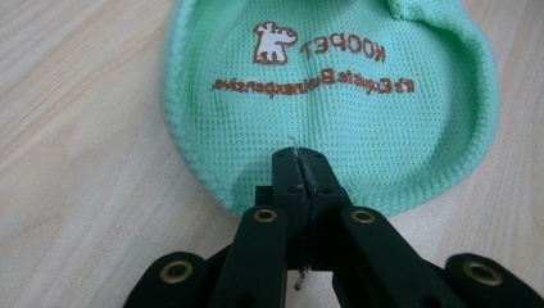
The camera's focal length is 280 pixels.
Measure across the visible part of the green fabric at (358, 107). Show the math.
Actual size ≈ 15.3 cm
Edges: (163, 107), (497, 107)
Size in the image = 497 - 163 = 334 px
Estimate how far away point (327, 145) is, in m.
0.099
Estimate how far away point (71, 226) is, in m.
0.101
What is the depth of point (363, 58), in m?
0.127
